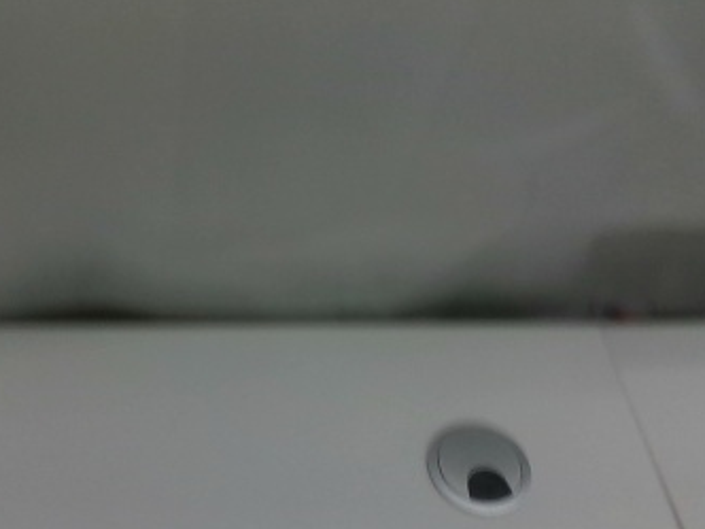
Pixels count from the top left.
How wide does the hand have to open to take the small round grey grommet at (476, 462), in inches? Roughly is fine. about 2 in
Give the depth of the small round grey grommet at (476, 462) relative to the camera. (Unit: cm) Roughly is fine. about 52 cm
